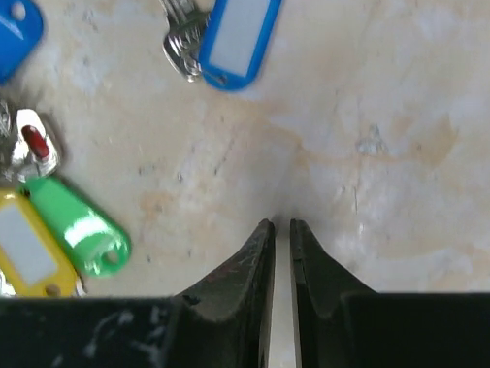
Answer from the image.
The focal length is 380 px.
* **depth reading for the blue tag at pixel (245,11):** 138 mm
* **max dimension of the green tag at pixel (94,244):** 47 mm
